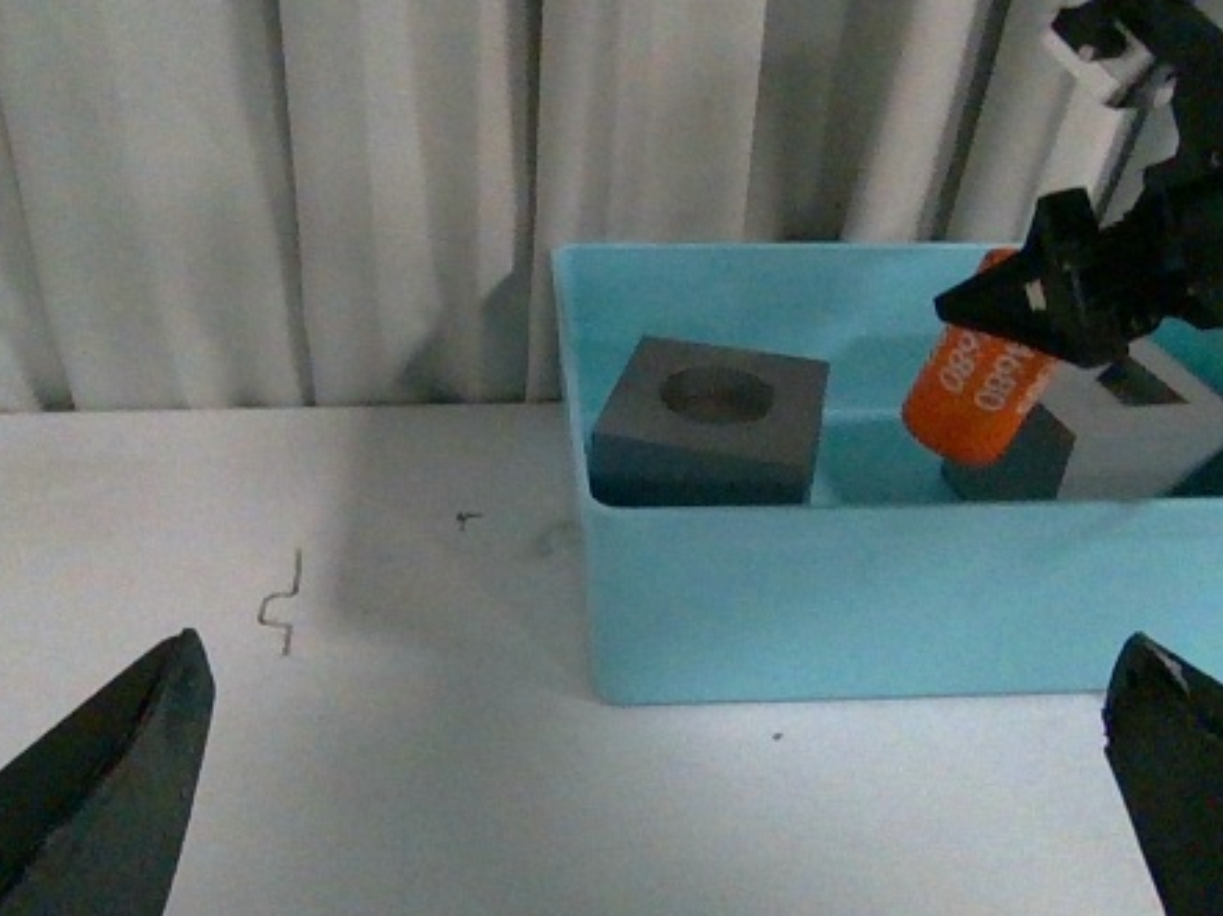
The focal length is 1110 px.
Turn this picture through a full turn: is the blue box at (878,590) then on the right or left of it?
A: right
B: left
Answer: A
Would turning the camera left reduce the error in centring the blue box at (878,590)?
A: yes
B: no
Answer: B
